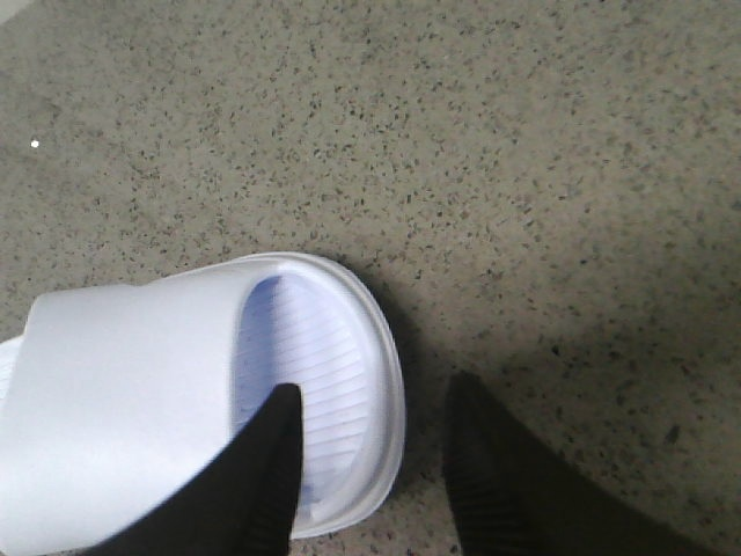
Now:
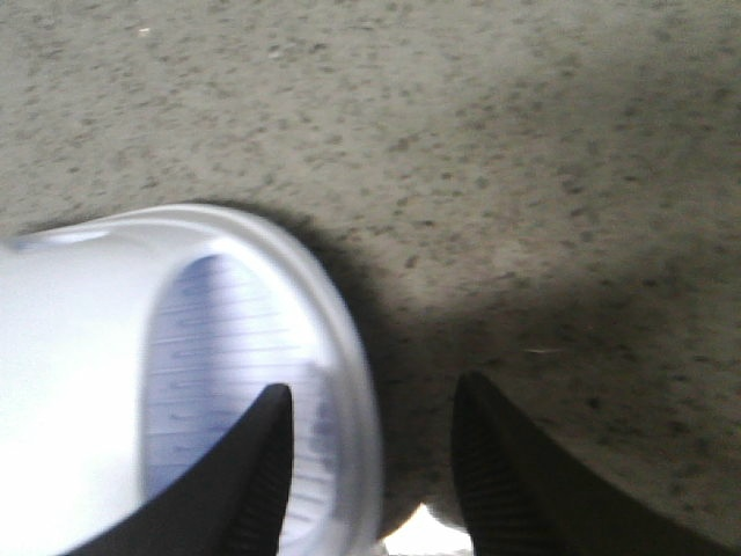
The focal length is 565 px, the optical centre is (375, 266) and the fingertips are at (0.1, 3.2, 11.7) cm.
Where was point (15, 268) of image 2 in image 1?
[134, 297]
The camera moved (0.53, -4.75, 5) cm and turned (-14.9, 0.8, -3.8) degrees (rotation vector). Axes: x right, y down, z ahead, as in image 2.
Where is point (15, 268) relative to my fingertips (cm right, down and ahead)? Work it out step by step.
In image 1: (134, 297)
Lens distortion: small
Corrected for the turn = (134, 297) rotated by (14.9, -0.8, 3.8) degrees = (122, 131)
Parallax in y = 131 - 268 = -137 px
Pixels from centre = 131 - 266 = -135 px
Depth = (focal length * move down - pixels from centre * move ahead) / parallax = (565 * (-4.75) - (-135) * 5) / (-137) = (-2683.75 - (-675)) / (-137) = -2008.75 / (-137) = 14.7 cm
Right of the camera = (x - centre x) * depth / focal length = (15 - 375) * 14.7 / 565 = -9.4 cm
Down from the camera = (y - centre y) * depth / focal length = (268 - 266) * 14.7 / 565 = 0.1 cm
From the fingertips = (right, down, depth) - fingertips = (-9.4, 0.1, 14.7) - (0.1, 3.2, 11.7) = (-9.5, -3.1, 3.0) cm
Between the fingers? no
